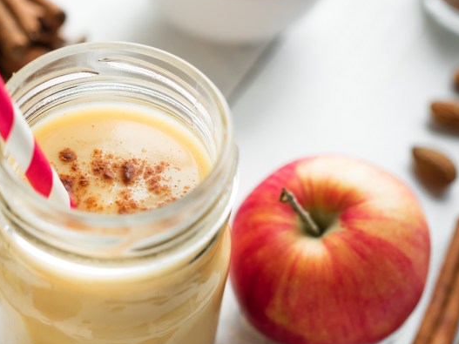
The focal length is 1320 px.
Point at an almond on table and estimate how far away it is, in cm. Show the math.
Position in the image: (434, 166)
Endpoints: (411, 150), (452, 181)
Apparent span = √((452 − 411)² + (181 − 150)²) = 51 px
Physical span ≈ 2.0 cm
Depth = focal length × physical span / apparent span = 1320 × 2.0 / 51 = 51.8 cm
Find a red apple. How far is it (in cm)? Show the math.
Position in the image: (329, 258)
Endpoints: (244, 312), (415, 197)
Apparent span = √((415 − 244)² + (312 − 197)²) = 206 px
Physical span ≈ 7.1 cm
Depth = focal length × physical span / apparent span = 1320 × 7.1 / 206 = 45.5 cm
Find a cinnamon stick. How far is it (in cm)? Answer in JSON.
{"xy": [427, 323], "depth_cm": 48.2}
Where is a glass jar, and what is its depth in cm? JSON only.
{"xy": [103, 269], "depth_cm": 38.6}
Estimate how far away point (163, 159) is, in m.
0.422
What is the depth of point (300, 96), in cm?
55.4
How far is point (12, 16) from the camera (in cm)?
53.6
